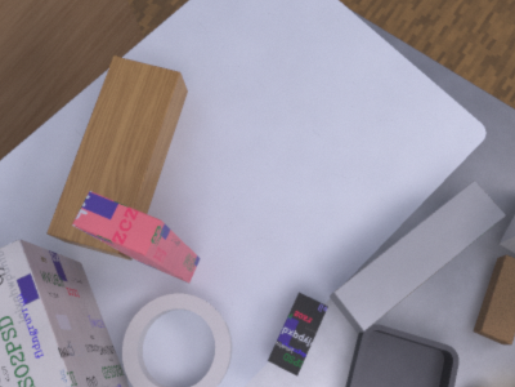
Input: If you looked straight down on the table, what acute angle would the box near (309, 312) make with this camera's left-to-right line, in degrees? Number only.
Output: 64
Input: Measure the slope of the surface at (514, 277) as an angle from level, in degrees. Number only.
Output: 0
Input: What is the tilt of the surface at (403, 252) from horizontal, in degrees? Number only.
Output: 0
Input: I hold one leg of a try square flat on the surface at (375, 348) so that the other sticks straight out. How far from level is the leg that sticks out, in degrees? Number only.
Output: 90
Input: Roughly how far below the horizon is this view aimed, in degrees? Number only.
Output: 76
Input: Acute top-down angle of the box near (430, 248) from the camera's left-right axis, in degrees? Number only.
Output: 37
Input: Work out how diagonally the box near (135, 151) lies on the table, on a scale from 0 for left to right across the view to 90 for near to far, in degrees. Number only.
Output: 74
